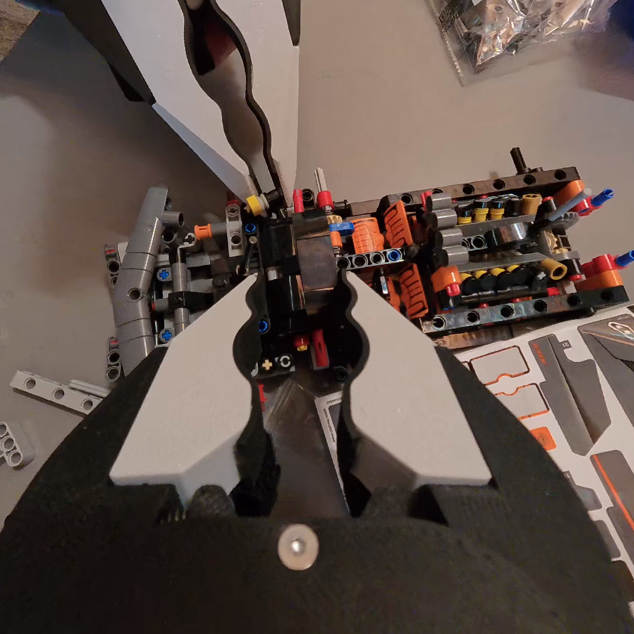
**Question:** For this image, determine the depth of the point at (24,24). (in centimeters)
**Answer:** Estimated at 119.8 centimeters.

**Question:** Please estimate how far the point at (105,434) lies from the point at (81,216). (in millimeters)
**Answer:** ~182 millimeters

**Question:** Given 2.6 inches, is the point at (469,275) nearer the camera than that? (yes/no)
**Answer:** No

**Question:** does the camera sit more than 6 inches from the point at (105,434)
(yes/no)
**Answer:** No

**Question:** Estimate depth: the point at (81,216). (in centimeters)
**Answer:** Somewhere near 19.6 centimeters.

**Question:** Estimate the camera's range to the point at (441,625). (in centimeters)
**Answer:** Close to 4.4 centimeters.

